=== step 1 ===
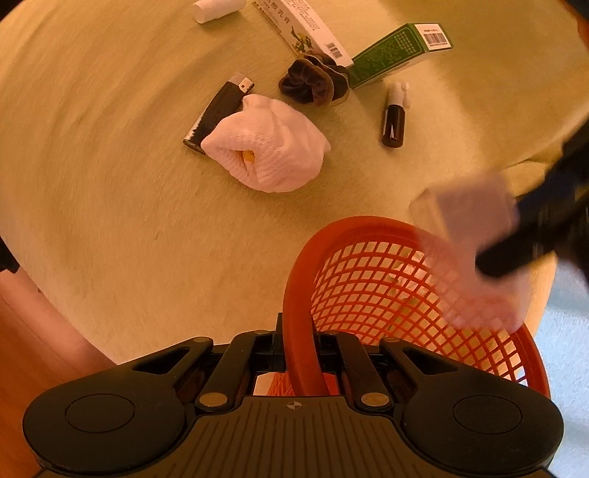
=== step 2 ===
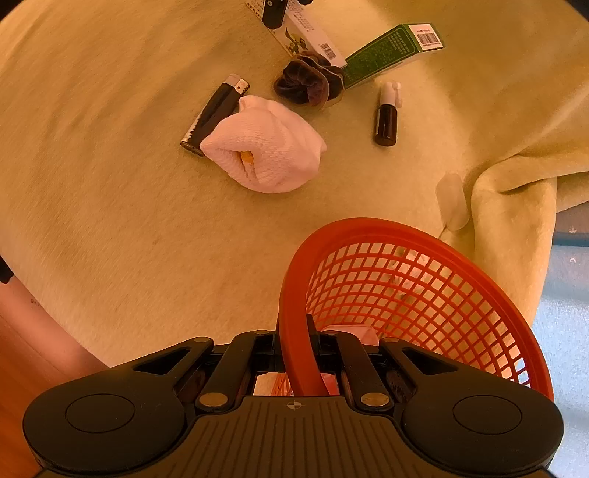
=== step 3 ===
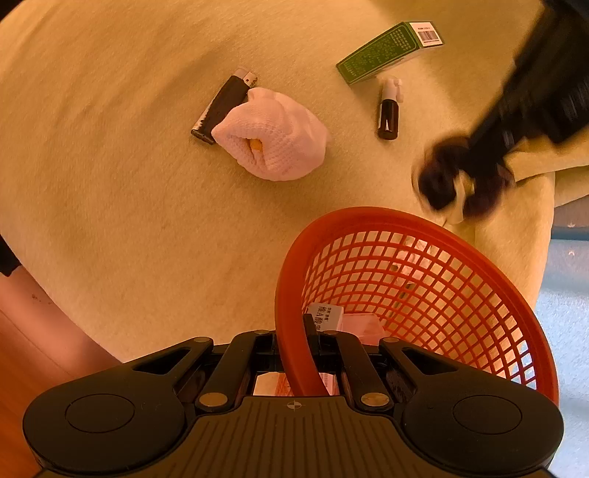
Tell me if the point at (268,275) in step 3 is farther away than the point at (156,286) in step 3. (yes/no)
Yes
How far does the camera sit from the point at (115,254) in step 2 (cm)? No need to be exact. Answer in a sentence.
From where the picture was taken, the point at (115,254) in step 2 is about 17 cm away.
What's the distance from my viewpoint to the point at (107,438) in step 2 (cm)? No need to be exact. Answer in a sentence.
Judging by eye, the point at (107,438) in step 2 is 4 cm from the camera.
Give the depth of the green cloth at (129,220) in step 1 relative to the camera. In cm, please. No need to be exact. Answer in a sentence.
The camera is separated from the green cloth at (129,220) in step 1 by 18 cm.
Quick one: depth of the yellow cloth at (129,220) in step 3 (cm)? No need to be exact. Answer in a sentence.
The yellow cloth at (129,220) in step 3 is at a depth of 18 cm.
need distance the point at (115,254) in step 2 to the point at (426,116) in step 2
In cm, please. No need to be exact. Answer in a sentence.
Taking depth into account, the point at (115,254) in step 2 and the point at (426,116) in step 2 are 42 cm apart.
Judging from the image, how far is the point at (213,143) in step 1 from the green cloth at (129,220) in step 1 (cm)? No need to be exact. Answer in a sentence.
The green cloth at (129,220) in step 1 lies at a distance from the point at (213,143) in step 1 of about 8 cm.
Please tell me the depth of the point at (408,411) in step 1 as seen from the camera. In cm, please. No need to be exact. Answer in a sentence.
The estimated depth of the point at (408,411) in step 1 from the camera is 4 cm.
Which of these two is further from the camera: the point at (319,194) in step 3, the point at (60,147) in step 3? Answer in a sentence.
Of the point at (319,194) in step 3 and the point at (60,147) in step 3, the camera is farther from the point at (319,194) in step 3.
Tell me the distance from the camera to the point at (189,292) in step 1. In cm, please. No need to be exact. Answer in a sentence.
Looking through the camera, the point at (189,292) in step 1 is about 19 cm away.
